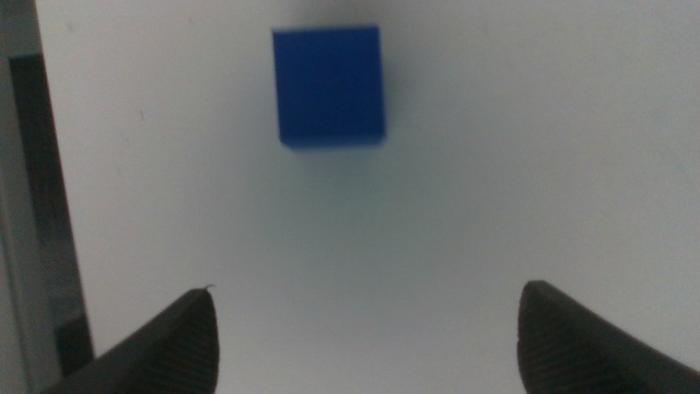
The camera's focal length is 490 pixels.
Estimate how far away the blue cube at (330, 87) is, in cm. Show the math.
Actual size ≈ 4.9 cm
Endpoints: (276, 91), (381, 84)
Size in pixels = sqrt((381 - 276)^2 + (91 - 84)^2) = 105 px
Depth = focal length * actual size / size in pixels = 490 * 4.9 / 105 = 22.9 cm
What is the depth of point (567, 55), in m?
0.276
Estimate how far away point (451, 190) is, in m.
0.279
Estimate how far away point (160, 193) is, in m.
0.280
